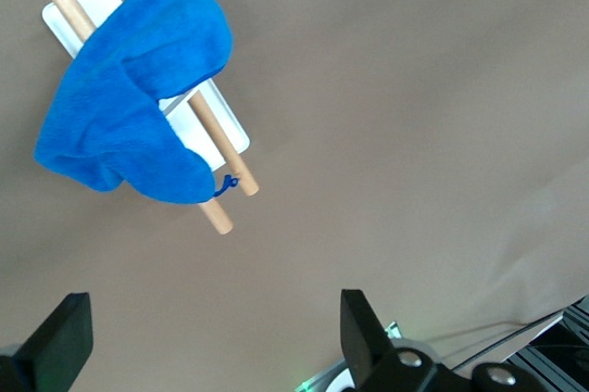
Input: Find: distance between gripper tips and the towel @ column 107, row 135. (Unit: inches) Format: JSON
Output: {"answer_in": 7.0}
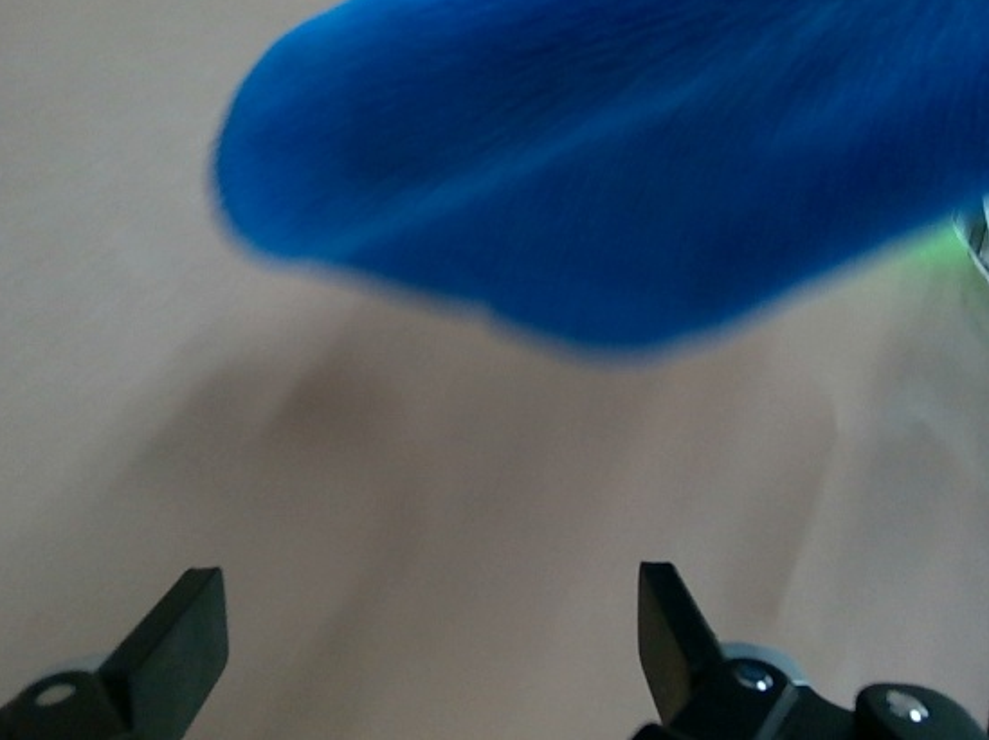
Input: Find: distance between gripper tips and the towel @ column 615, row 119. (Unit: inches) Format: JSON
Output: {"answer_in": 4.8}
